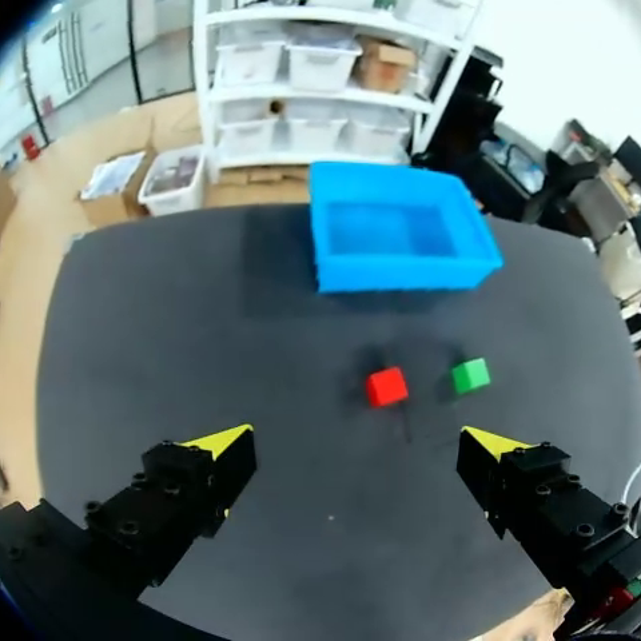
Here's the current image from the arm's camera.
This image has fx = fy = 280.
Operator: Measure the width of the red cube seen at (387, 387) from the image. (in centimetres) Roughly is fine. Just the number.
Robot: 4
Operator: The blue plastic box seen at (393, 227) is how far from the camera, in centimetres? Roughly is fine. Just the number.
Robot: 39
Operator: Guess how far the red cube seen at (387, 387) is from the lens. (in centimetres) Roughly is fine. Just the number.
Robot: 27
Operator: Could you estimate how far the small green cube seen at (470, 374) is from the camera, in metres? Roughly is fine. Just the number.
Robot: 0.29
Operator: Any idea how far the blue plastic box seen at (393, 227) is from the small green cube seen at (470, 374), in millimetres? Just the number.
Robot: 230
